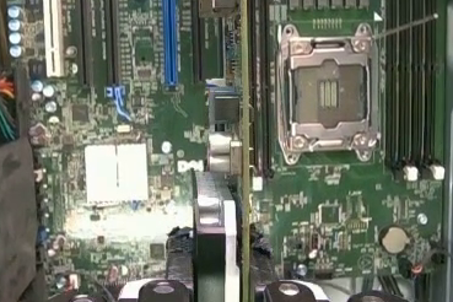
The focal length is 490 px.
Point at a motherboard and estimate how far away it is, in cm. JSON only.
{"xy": [130, 70], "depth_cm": 35.0}
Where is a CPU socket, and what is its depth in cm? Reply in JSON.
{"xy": [327, 74], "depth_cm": 35.5}
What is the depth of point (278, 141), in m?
0.36
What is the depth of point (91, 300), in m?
0.10
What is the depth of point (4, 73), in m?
0.32
